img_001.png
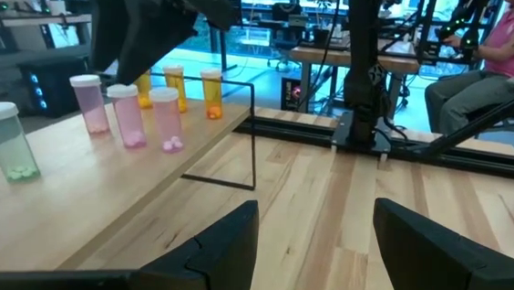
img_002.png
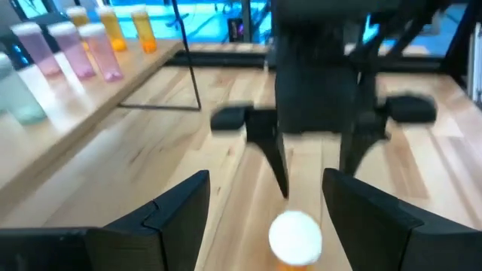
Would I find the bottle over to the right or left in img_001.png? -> left
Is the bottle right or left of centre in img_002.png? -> left
